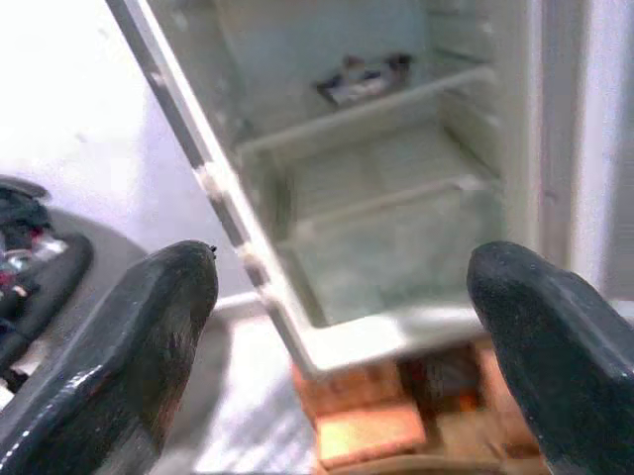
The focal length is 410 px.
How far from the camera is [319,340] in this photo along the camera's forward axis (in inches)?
31.66

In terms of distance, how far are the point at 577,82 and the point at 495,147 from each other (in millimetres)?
205

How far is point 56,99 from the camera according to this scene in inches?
34.44

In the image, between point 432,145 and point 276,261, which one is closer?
point 276,261

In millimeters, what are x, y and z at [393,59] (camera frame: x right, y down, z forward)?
(143, -337, 780)

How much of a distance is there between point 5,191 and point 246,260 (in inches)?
28.30

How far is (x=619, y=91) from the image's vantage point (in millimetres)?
349

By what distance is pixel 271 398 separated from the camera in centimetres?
102.8

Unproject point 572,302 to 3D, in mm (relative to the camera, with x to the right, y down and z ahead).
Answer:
(42, 11, 67)

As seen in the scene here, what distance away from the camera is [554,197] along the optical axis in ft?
1.653

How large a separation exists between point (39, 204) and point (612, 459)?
3.752ft

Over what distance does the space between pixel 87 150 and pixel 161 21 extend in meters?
0.602

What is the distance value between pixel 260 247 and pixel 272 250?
62 millimetres

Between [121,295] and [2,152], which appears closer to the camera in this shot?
[121,295]

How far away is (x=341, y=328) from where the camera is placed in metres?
0.795

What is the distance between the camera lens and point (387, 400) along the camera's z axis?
824mm

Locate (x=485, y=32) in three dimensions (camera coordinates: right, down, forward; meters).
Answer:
(0.221, -0.268, 0.534)

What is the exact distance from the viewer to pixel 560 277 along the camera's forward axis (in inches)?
2.87

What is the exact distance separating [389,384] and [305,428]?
0.883ft

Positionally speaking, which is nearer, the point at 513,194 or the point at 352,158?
the point at 513,194

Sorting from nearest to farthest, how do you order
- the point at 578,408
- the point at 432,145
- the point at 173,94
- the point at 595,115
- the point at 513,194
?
the point at 578,408, the point at 595,115, the point at 173,94, the point at 513,194, the point at 432,145

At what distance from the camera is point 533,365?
0.244ft

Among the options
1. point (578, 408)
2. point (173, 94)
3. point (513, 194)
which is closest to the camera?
point (578, 408)
